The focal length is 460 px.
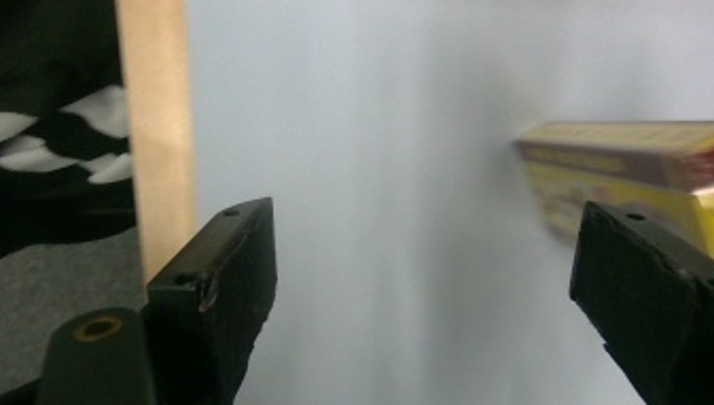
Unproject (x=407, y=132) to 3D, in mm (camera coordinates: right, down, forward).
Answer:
(27, -36, 238)

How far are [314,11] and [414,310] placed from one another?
6.50 inches

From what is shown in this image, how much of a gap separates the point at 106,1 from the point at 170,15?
40 millimetres

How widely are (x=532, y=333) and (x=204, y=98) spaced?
22.2 cm

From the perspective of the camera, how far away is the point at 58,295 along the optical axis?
933 mm

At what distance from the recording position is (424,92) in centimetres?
23.5

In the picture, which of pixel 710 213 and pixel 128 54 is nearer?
pixel 710 213

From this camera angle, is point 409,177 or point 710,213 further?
point 409,177

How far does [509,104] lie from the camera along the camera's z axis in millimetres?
238

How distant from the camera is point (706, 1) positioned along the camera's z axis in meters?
0.23

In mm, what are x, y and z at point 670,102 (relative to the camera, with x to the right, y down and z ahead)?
(171, -54, 242)

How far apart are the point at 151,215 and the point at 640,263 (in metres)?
0.23

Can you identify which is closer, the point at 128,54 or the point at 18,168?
the point at 128,54

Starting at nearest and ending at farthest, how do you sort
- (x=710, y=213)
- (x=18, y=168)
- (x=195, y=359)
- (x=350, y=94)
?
(x=195, y=359)
(x=710, y=213)
(x=350, y=94)
(x=18, y=168)

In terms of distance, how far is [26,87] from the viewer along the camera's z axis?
24.0 centimetres

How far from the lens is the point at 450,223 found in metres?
0.25

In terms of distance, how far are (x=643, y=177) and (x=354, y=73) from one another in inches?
5.46

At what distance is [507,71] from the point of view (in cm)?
23.5

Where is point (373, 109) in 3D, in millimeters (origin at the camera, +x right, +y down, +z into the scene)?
(9, -47, 235)

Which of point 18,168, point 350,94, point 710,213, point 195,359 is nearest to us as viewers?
point 195,359

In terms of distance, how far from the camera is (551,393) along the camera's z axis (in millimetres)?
273

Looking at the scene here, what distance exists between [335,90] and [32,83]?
154mm

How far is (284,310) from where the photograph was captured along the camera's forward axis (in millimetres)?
251
